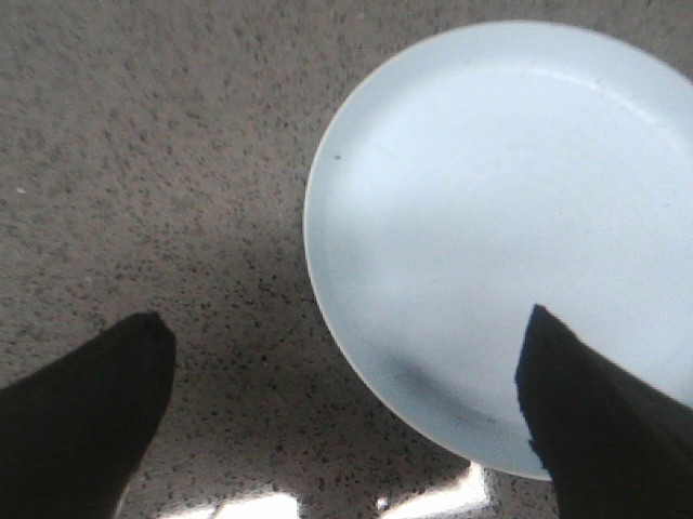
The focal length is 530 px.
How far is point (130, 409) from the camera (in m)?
0.087
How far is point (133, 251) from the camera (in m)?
0.218
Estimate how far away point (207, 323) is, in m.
0.210
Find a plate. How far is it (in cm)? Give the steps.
Position in the image: (504, 172)
Edge pixels: (498, 23), (498, 468)
Apparent size = 468 - 23 = 445 px
Actual size ≈ 18.0 cm
Distance from the camera = focal length * actual size / apparent size = 530 * 18.0 / 445 = 21.4 cm
